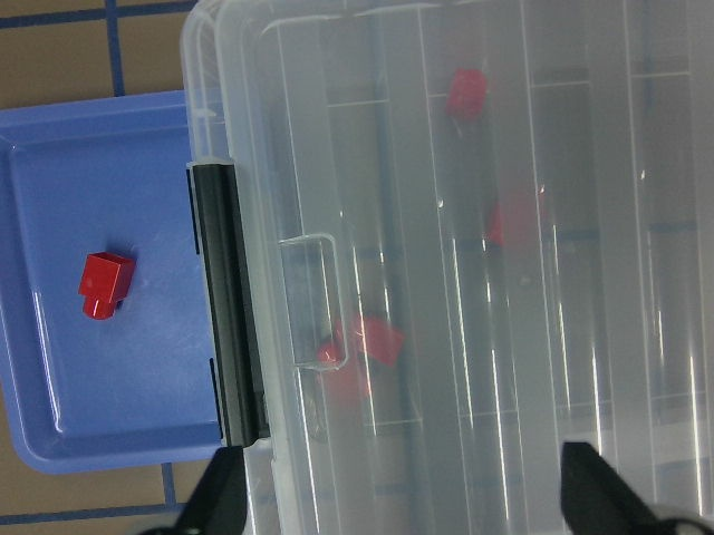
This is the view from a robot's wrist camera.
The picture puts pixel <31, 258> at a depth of 19.1 inches.
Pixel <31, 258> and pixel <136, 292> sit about 4.0 inches from each other.
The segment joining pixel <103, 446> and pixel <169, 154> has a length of 11.3 inches.
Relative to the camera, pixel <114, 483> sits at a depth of 20.0 inches.
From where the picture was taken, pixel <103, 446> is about 19.4 inches away.
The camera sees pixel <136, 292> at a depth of 19.3 inches.
